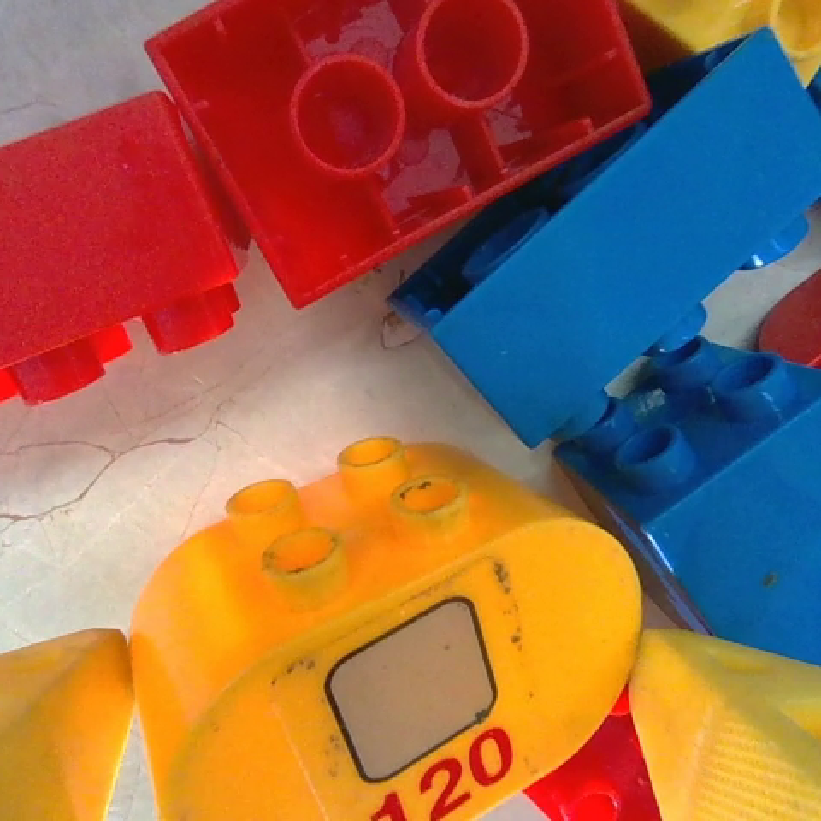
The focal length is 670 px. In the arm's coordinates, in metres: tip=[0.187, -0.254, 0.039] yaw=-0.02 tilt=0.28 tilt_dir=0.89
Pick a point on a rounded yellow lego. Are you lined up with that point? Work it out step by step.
Rounded yellow lego: at (395, 637)
Going straight down, the gripper lands at: (382, 666)
Error right in the picture ≈ -0.001 m
Error up in the picture ≈ 0.016 m
Picture right, in the arm's axes = (cos(yaw), sin(yaw)) = (cos(-0.02), sin(-0.02)) = (1.000, -0.020)
Picture up, in the arm's axes = (-sin(yaw), cos(yaw)) = (0.020, 1.000)
Move = error right × picture right + error up × picture up = -0.001 × (1.000, -0.020) + 0.016 × (0.020, 1.000) = (-0.001, 0.016) m
Target = tip + move = (0.187, -0.254) + (-0.001, 0.016) = (0.186, -0.238) m
Distance to move = √((-0.001)² + 0.016²) = 0.016 m
Lined up (within 0.02 m)? 0.016 < 0.02, so yes
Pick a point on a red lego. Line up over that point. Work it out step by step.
Red lego: at (358, 124)
Going straight down, the gripper lands at: (382, 666)
Error right in the picture ≈ -0.002 m
Error up in the picture ≈ 0.070 m
Picture right, in the arm's axes = (cos(yaw), sin(yaw)) = (cos(-0.02), sin(-0.02)) = (1.000, -0.020)
Picture up, in the arm's axes = (-sin(yaw), cos(yaw)) = (0.020, 1.000)
Move = error right × picture right + error up × picture up = -0.002 × (1.000, -0.020) + 0.070 × (0.020, 1.000) = (-0.001, 0.070) m
Target = tip + move = (0.187, -0.254) + (-0.001, 0.070) = (0.186, -0.184) m
Distance to move = √((-0.001)² + 0.070²) = 0.070 m
Already lined up (within 0.02 m)? 0.070 ≥ 0.02, so no
